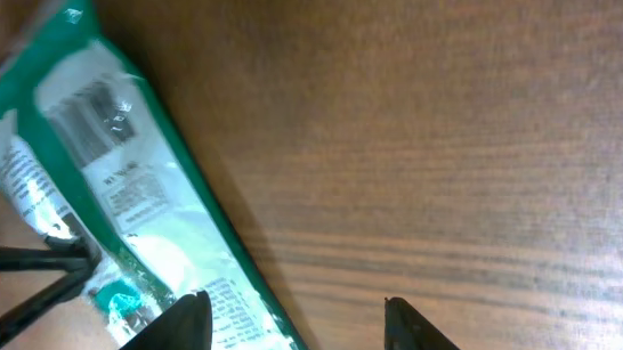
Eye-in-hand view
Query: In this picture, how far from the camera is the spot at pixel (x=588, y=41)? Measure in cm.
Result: Approximately 11.8 cm.
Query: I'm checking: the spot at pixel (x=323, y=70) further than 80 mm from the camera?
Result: yes
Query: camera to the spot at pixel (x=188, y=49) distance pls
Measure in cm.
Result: About 16.4 cm.
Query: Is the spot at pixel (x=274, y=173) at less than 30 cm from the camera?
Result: yes
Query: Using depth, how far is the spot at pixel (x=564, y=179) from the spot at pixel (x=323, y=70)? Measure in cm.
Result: About 9.4 cm apart.
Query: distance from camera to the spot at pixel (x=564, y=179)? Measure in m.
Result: 0.131 m, roughly.
